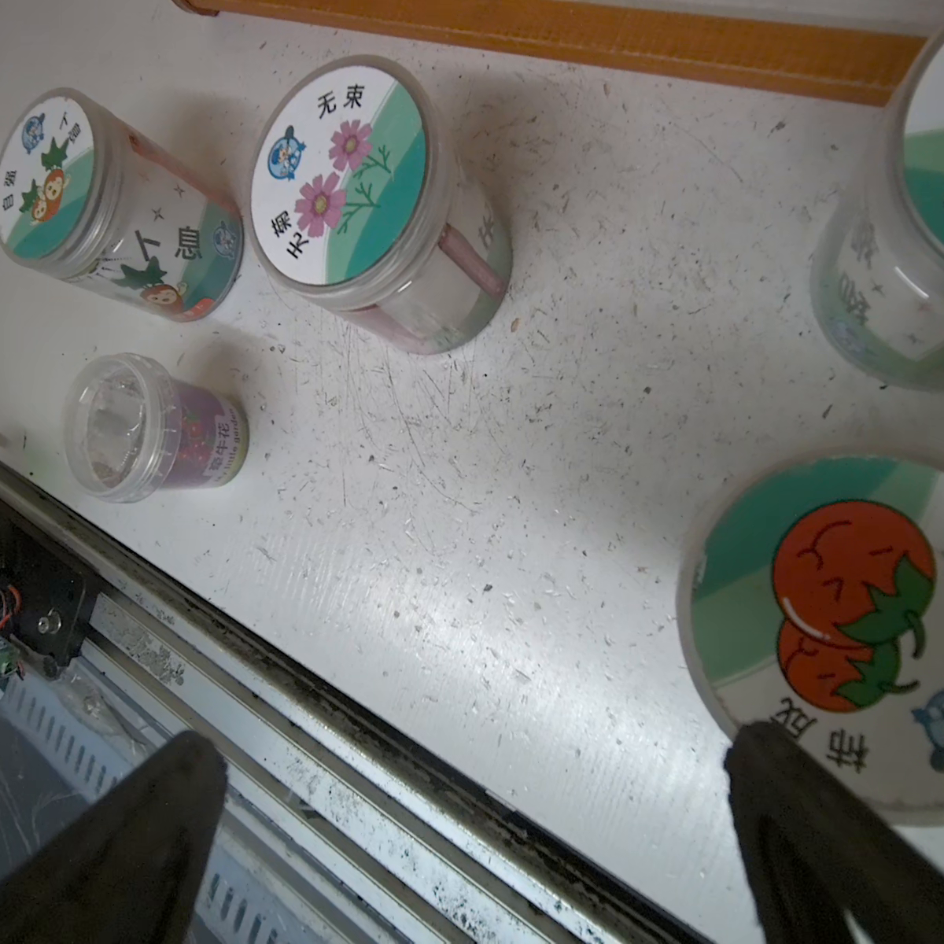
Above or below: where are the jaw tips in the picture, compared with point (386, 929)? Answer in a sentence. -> In the picture, the jaw tips are above point (386, 929).
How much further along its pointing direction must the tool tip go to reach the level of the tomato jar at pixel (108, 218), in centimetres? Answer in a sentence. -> Ignoring sideways offset, the tomato jar at pixel (108, 218) is ahead of the fingertips along the approach axis by 21.1 centimetres.
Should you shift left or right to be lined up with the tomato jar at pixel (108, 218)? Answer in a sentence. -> For alignment with the tomato jar at pixel (108, 218), the direction of travel is left.
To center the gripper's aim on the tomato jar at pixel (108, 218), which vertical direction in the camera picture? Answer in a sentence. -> Pointing the TCP at the tomato jar at pixel (108, 218) means moving it in the image up.
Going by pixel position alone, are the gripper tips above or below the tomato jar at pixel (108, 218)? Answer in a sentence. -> The gripper tips appear below the tomato jar at pixel (108, 218) in the photo.
